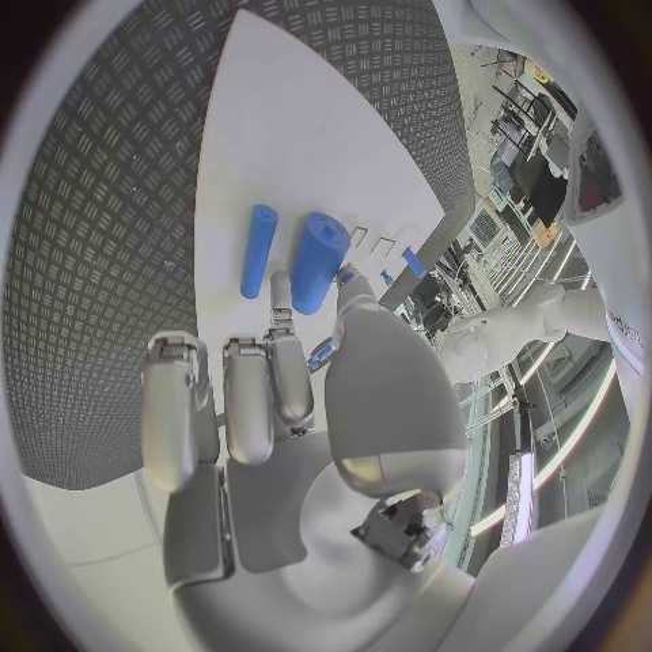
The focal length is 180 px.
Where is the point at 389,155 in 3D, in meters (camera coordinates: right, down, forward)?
(0.056, -0.110, 0.117)

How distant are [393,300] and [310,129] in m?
0.515

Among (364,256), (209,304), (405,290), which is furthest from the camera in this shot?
(405,290)

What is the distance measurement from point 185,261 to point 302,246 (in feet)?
0.245

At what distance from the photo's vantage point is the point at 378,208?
0.526ft

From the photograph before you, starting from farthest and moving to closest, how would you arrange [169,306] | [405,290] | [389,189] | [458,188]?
[405,290], [458,188], [389,189], [169,306]

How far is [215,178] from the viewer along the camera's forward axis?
6.8 centimetres

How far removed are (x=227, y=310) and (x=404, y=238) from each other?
249 mm

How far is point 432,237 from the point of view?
0.344m

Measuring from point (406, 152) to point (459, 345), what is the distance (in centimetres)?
33.7

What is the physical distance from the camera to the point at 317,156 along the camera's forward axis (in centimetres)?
9.1

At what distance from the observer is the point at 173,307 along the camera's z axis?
0.103 m

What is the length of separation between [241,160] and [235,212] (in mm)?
24

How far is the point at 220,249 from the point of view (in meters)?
0.097

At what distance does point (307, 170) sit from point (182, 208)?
2.82 inches

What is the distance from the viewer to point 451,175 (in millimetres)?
199

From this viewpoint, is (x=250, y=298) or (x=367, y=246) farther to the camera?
(x=367, y=246)

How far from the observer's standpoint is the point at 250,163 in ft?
0.240

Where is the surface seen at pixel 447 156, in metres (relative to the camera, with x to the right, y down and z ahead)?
(0.159, -0.169, 0.158)

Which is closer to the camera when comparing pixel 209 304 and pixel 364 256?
pixel 209 304

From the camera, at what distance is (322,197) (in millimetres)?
116

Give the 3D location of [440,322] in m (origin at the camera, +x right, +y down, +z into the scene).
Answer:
(1.222, -0.022, 1.616)

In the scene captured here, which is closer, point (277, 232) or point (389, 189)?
point (277, 232)
